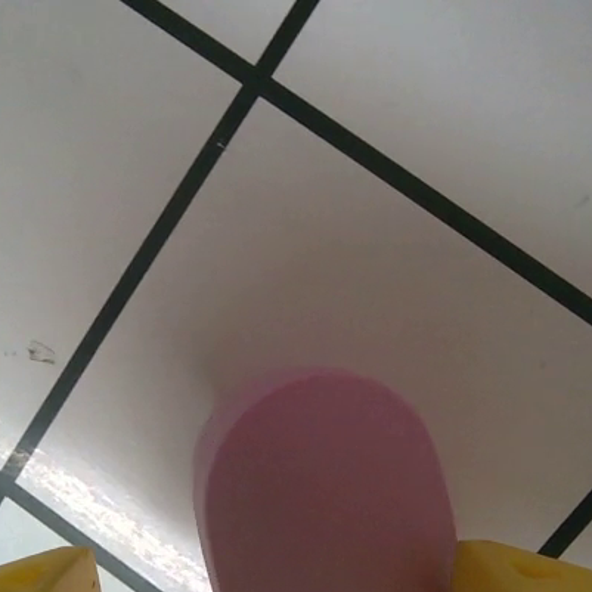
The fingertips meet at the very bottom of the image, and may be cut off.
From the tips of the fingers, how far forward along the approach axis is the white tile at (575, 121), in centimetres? 4.4 cm
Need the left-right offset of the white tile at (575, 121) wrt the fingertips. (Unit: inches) right by 2.1 in
